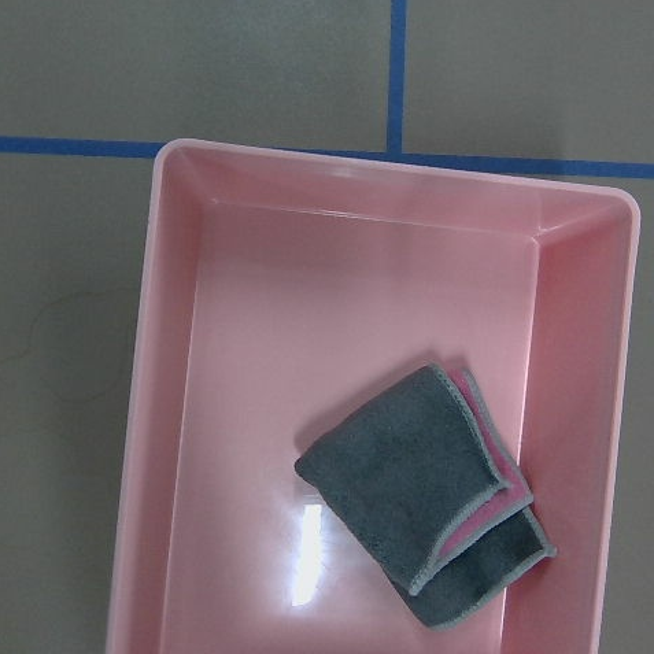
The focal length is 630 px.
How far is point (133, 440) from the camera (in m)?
0.311
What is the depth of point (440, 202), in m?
0.366
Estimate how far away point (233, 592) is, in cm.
41.2
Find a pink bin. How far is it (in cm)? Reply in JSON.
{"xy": [307, 277], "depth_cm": 41.3}
